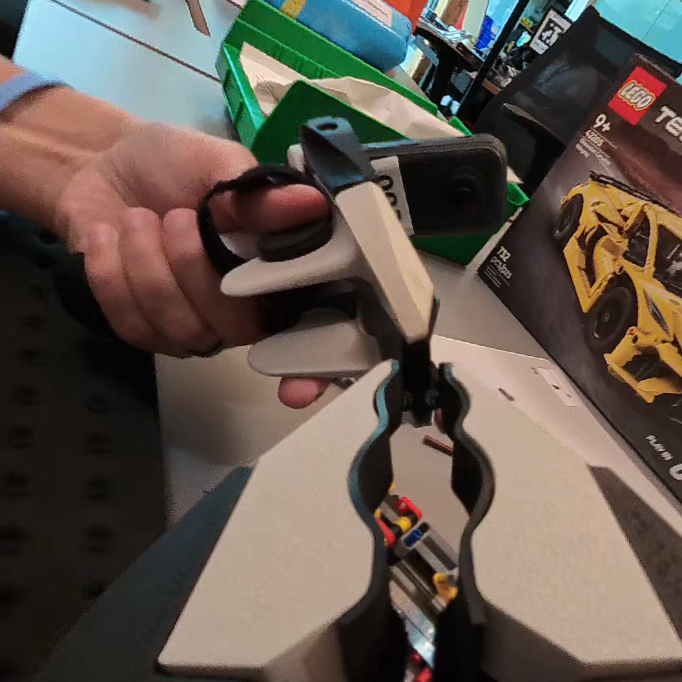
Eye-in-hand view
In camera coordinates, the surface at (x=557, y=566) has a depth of 3 in.
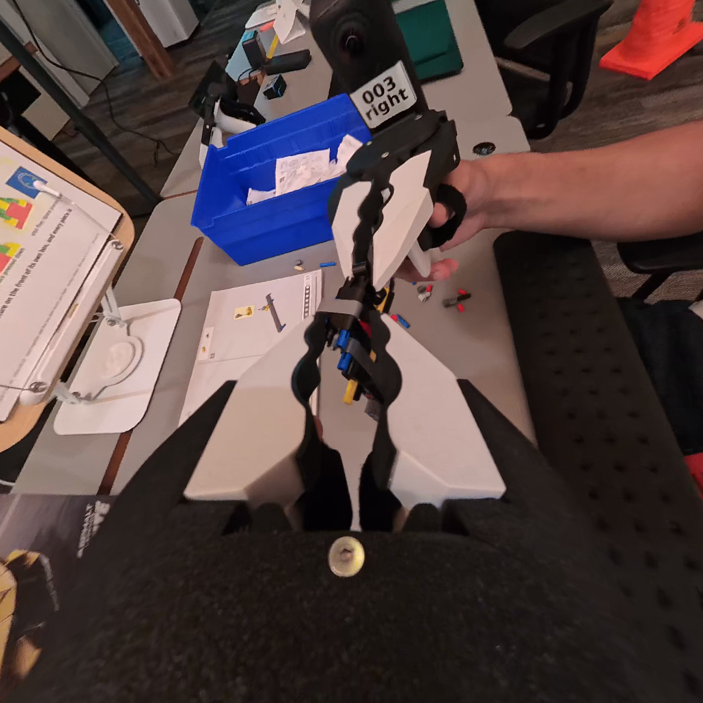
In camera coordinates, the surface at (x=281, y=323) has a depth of 17 in.
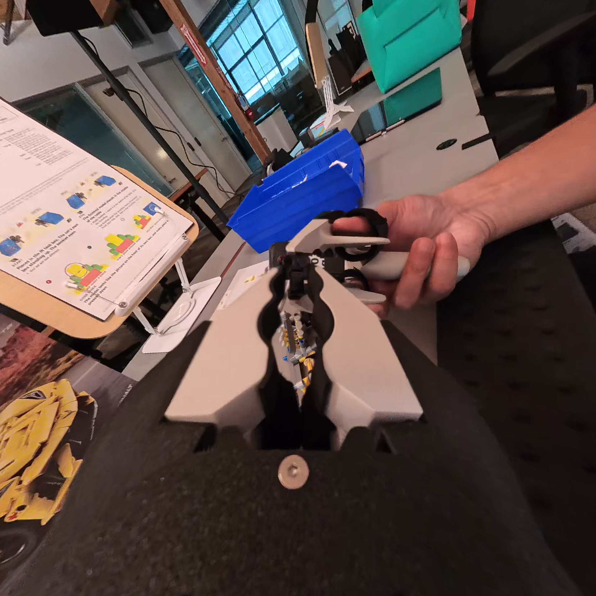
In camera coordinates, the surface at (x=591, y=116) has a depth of 9 in.
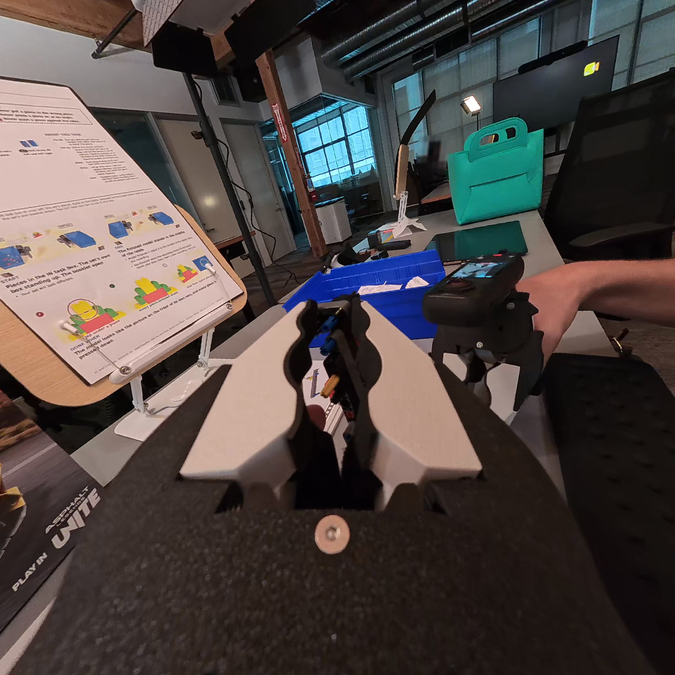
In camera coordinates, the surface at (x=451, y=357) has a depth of 11 in.
